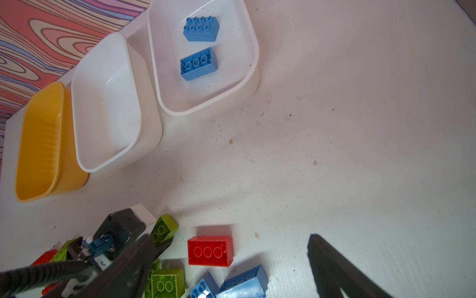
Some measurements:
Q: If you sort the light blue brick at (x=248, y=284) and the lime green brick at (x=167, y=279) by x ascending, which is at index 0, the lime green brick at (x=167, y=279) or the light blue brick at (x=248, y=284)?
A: The lime green brick.
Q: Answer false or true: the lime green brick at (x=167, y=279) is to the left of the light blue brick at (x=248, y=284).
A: True.
